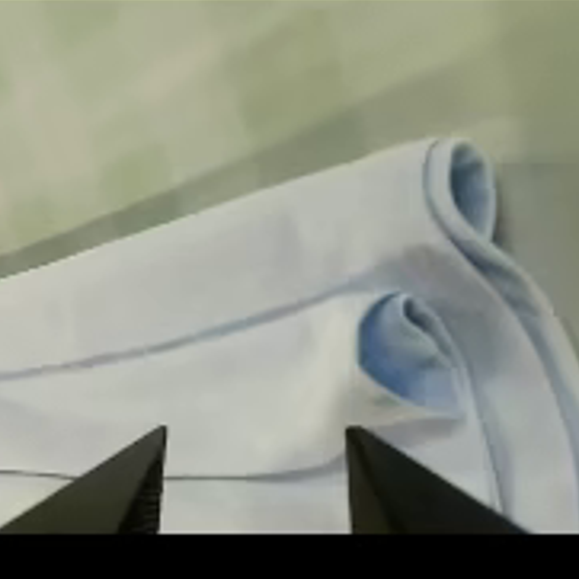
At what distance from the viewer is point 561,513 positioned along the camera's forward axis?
0.625ft

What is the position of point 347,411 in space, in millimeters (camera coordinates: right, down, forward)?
(17, 37, 223)

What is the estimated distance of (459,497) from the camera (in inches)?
5.92

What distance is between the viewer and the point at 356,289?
21.0 centimetres

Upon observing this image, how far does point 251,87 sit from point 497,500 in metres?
0.135

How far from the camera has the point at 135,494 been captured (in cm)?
15.2

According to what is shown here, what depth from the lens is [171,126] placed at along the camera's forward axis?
24.3 cm

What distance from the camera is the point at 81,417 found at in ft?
1.107

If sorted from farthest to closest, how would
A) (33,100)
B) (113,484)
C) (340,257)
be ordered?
(33,100) > (340,257) > (113,484)

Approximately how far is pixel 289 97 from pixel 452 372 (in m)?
0.088

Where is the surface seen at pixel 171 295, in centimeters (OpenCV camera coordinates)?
(-4.3, 0.2, 26.4)

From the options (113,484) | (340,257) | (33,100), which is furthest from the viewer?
(33,100)

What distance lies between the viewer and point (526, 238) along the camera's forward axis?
0.176m

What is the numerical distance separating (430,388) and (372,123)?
0.073 meters

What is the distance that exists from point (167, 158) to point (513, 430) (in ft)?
0.460

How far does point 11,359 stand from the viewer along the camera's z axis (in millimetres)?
362

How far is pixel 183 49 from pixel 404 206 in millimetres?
90

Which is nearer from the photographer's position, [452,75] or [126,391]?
[452,75]

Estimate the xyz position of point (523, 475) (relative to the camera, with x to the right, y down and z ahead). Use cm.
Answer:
(6.1, 4.9, 19.5)

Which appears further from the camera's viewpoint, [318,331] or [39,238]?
[39,238]

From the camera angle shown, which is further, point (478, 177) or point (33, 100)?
point (33, 100)

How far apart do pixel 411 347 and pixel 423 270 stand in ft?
0.074

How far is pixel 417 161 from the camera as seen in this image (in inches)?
7.22
